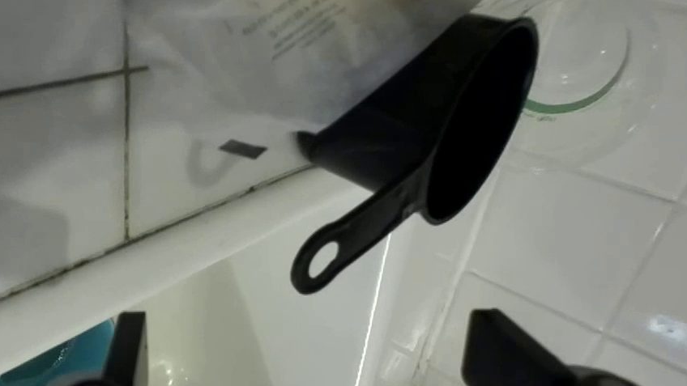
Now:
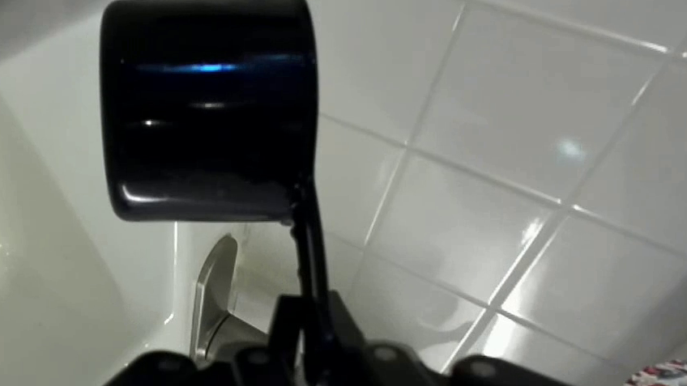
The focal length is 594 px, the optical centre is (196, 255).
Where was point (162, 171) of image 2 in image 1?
moved
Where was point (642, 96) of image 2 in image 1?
out of view
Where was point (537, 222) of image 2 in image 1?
out of view
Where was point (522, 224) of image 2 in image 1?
out of view
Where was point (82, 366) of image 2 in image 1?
out of view
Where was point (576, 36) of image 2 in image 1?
out of view
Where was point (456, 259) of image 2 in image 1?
out of view
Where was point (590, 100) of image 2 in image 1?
out of view
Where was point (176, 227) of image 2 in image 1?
[360, 377]
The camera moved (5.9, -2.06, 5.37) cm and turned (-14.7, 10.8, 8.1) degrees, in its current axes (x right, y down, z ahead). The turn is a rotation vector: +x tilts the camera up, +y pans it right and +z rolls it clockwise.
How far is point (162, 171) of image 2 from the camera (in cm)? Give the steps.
Match in image 1: it moved, so can't triangulate
Depth ≈ 14.3 cm
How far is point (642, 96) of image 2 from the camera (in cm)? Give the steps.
Match in image 1: out of view, so can't triangulate
Depth ≈ 35.2 cm
